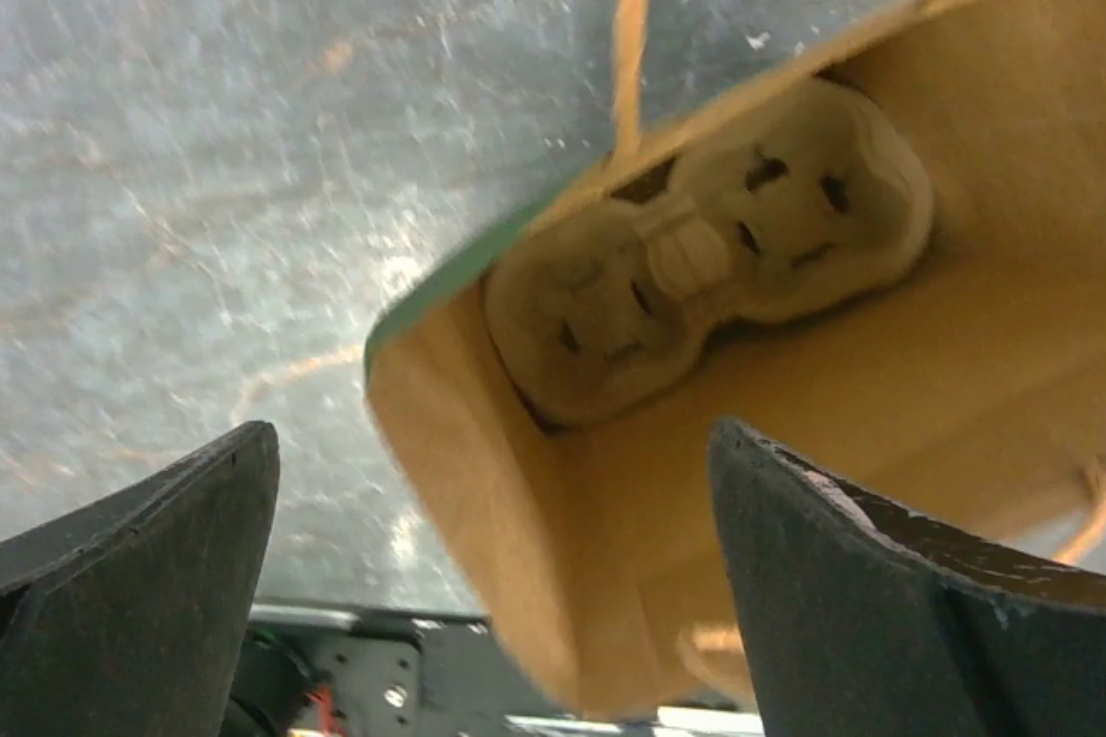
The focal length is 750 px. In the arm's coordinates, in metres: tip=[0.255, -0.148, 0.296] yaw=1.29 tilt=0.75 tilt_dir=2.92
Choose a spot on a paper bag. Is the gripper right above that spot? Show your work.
Paper bag: at (1019, 368)
Going straight down, the gripper lands at: (516, 318)
Error right in the picture ≈ 0.167 m
Error up in the picture ≈ -0.001 m
Picture right, in the arm's axes = (cos(yaw), sin(yaw)) = (cos(1.29), sin(1.29)) = (0.277, 0.961)
Picture up, in the arm's axes = (-sin(yaw), cos(yaw)) = (-0.961, 0.277)
Move = error right · picture right + error up · picture up = 0.167 · (0.277, 0.961) + (-0.001) · (-0.961, 0.277) = (0.047, 0.160) m
Goal = tip + move = (0.255, -0.148) + (0.047, 0.160) = (0.302, 0.012) m
Distance to move = √(0.047² + 0.160²) = 0.167 m
Lined up (within 0.02 m)? 0.167 ≥ 0.02, so no
